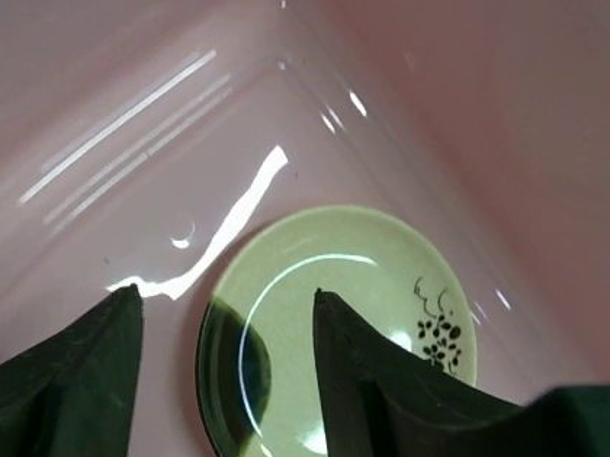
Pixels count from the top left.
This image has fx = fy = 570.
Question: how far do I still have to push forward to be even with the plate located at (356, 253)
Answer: Looks like 9.9 centimeters.

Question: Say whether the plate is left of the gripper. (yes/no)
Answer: no

